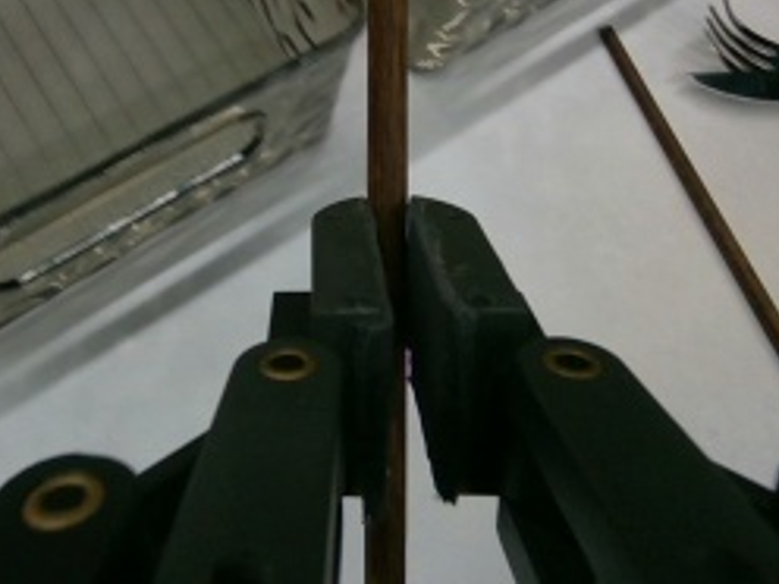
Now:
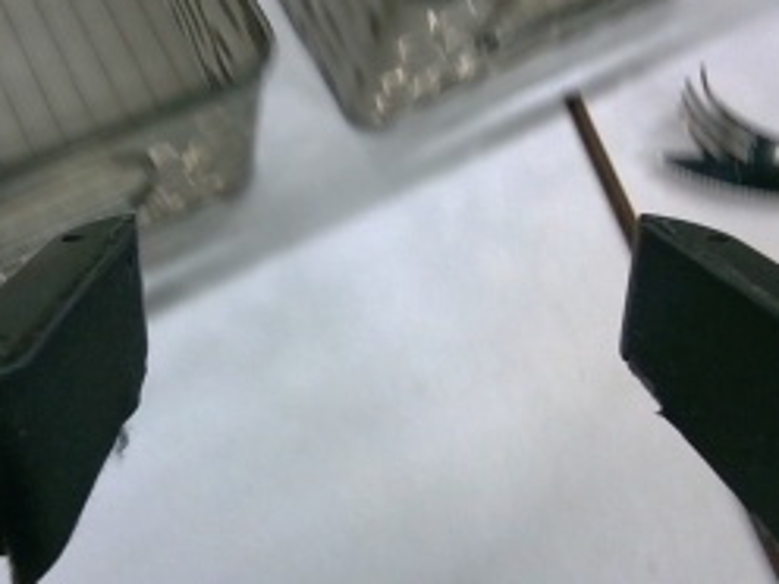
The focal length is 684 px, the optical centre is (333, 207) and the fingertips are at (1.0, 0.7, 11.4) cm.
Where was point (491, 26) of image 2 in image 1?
out of view
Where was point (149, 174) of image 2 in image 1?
[257, 133]
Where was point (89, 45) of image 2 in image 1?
[167, 23]
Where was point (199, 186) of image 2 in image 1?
[292, 140]
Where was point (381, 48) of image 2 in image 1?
[443, 2]
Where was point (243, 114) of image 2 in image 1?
[336, 72]
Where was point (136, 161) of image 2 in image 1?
[251, 122]
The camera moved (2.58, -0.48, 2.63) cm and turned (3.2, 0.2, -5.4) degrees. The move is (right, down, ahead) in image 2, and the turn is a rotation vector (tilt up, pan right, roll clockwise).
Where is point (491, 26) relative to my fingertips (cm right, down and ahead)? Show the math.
Same point in image 1: out of view, so can't triangulate
Depth by eye ≈ 19.5 cm
Right of the camera = (x - centre x) · depth / focal length = (491 - 333) · 19.5 / 684 = 4.5 cm
Down from the camera = (y - centre y) · depth / focal length = (26 - 207) · 19.5 / 684 = -5.2 cm
From the fingertips = (right, down, depth) - fingertips = (4.5, -5.2, 19.5) - (1.0, 0.7, 11.4) = (3.5, -5.9, 8.1) cm
If I closed now, would that point be between the fingertips? no
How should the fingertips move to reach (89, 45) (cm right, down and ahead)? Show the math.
Same point in image 1: (167, 23)
Lens distortion: small
Without the rotation = (167, 23) rotated by (-3.2, -0.2, 5.4) degrees = (183, 49)
Shift in x = 183 - 89 = 94 px
Pixels from centre = 183 - 333 = -150 px
Depth = (focal length · move right - pixels from centre · move ahead) / shift = (684 · 2.58 - (-150) · 2.63) / 94 = (1764.72 - (-394.5)) / 94 = 2159.22 / 94 = 23.0 cm
Right of the camera = (x - centre x) · depth / focal length = (89 - 333) · 23.0 / 684 = -8.2 cm
Down from the camera = (y - centre y) · depth / focal length = (45 - 207) · 23.0 / 684 = -5.4 cm
From the fingertips = (right, down, depth) - fingertips = (-8.2, -5.4, 23.0) - (1.0, 0.7, 11.4) = (-9.2, -6.1, 11.6) cm
If I closed now, would that point be between the fingertips? no
